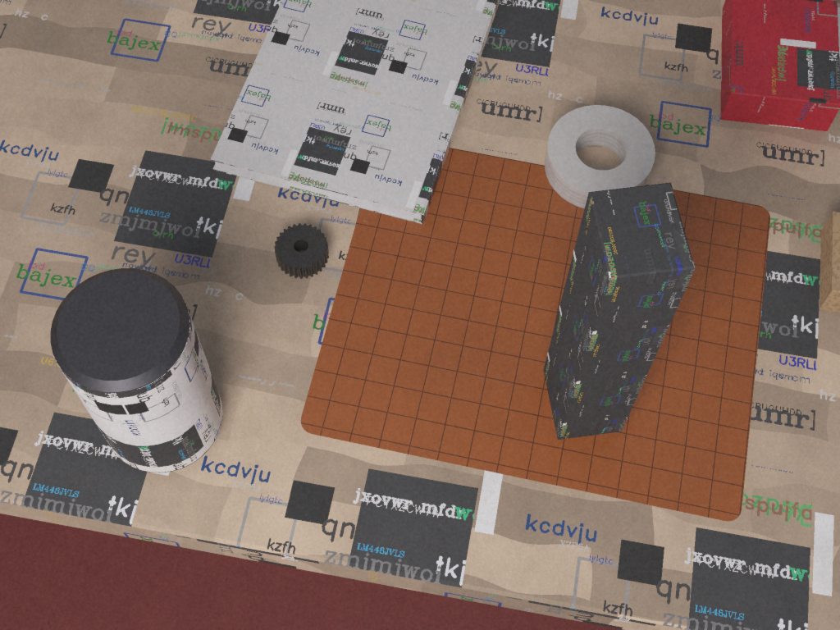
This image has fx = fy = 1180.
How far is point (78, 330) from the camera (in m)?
0.557
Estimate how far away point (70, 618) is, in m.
1.490
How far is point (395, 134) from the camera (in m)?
0.742
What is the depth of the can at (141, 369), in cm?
55.8
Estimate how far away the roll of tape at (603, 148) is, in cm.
75.1
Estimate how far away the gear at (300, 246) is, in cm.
74.9
